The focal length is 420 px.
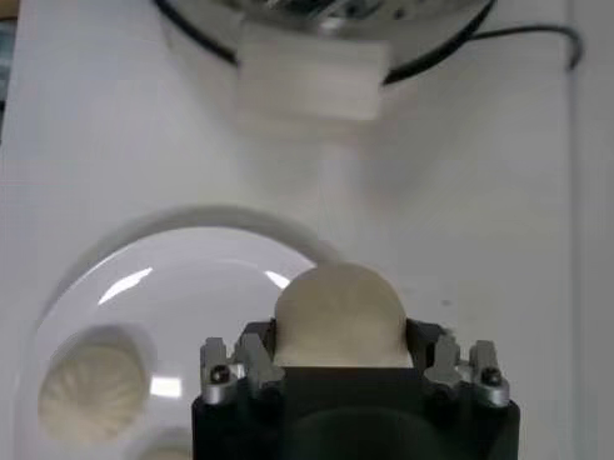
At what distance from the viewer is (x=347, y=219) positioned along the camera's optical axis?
1.393 ft

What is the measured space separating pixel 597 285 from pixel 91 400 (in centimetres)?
48.5

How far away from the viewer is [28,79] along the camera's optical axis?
1.350 ft

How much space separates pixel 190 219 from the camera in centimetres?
40.8

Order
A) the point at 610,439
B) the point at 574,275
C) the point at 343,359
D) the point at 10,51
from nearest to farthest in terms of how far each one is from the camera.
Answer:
the point at 343,359 < the point at 610,439 < the point at 574,275 < the point at 10,51

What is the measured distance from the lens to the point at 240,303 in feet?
1.30

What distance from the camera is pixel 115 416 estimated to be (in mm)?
335

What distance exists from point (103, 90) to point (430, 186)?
346 mm

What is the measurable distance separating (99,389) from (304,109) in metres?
0.27

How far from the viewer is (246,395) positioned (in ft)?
0.49

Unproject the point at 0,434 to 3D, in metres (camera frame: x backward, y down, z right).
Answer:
(-0.368, 0.179, -0.268)

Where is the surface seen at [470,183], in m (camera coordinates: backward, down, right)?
(-0.443, -0.051, 0.178)

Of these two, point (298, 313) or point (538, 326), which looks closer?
point (298, 313)

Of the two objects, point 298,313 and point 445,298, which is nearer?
point 298,313

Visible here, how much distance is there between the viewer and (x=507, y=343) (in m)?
0.43

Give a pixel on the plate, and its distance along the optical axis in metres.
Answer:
(168, 270), 0.385 metres

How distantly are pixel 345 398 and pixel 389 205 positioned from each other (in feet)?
1.00

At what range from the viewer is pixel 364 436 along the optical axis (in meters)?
0.12
